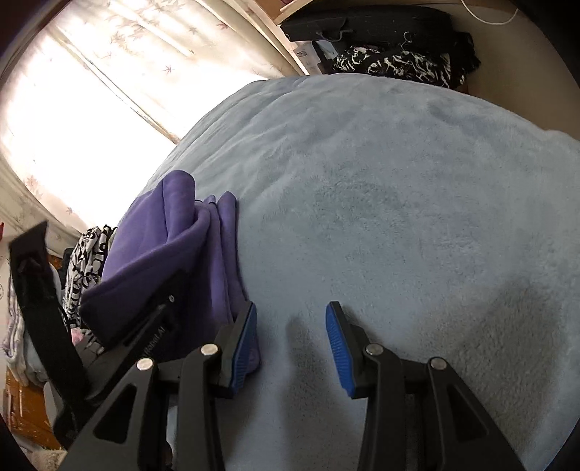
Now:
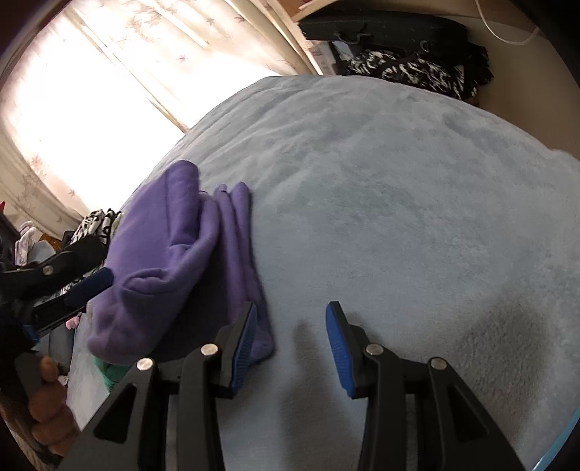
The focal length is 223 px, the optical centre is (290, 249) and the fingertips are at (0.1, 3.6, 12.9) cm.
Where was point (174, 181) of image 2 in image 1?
[169, 192]
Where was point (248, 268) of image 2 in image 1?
[235, 282]
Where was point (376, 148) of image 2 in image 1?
[359, 146]
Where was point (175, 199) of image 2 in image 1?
[170, 212]
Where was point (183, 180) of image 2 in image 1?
[177, 191]
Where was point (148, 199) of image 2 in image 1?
[145, 211]
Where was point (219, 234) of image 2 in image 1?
[209, 248]
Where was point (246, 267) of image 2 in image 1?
[233, 282]
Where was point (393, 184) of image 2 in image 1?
[377, 183]
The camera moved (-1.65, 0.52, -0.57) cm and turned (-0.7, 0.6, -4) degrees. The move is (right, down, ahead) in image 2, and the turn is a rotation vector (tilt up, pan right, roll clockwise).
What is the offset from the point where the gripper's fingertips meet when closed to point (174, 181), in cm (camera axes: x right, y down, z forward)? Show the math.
Match in image 1: (169, 192)
Lens distortion: too large to triangulate
Depth by eye ≈ 23.5 cm
Right of the camera ≈ -14.1 cm
Down from the camera ≈ -8.3 cm
From the fingertips = (right, down, depth) − fingertips = (-14.1, -8.3, 23.5) − (0.1, 3.6, 12.9) = (-14.2, -11.9, 10.6) cm
If I closed now, would that point be between the fingertips? no
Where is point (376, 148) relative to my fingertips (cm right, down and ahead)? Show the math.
Match in image 1: (359, 146)
Lens distortion: too large to triangulate
Depth by eye ≈ 21.1 cm
Right of the camera ≈ 9.3 cm
Down from the camera ≈ -10.9 cm
From the fingertips = (right, down, depth) − fingertips = (9.3, -10.9, 21.1) − (0.1, 3.6, 12.9) = (9.2, -14.5, 8.2) cm
If I closed now, would that point be between the fingertips? no
